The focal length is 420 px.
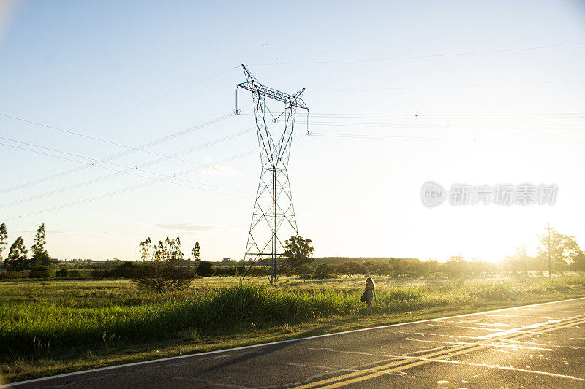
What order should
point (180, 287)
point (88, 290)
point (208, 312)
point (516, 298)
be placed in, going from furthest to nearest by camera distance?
point (88, 290)
point (180, 287)
point (516, 298)
point (208, 312)

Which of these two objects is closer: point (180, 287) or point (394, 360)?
point (394, 360)

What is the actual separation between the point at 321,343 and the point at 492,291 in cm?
2060

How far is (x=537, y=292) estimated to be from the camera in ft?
107

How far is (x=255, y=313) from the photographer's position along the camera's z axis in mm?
16375

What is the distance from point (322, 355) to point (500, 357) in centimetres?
405

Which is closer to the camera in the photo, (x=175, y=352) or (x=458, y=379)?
(x=458, y=379)

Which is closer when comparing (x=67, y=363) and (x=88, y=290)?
(x=67, y=363)

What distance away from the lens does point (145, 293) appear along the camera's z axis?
33625mm

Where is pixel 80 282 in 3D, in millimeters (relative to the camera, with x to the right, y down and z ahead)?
(-30211, 12479, 60219)

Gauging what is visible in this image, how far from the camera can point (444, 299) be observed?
943 inches

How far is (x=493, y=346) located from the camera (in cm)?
1108

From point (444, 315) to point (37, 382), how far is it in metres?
15.7

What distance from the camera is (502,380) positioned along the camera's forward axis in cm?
778

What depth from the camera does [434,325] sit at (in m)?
15.2

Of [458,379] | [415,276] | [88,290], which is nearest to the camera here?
[458,379]

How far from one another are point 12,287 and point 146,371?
46.9 meters

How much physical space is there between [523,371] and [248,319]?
383 inches

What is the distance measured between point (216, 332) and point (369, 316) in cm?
728

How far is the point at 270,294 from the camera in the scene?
17547 mm

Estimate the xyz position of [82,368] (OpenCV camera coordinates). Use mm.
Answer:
(-4407, 3676, 8906)

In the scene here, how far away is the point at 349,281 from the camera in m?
56.1

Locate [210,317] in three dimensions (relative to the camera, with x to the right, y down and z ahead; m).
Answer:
(-2.93, 4.37, 15.07)
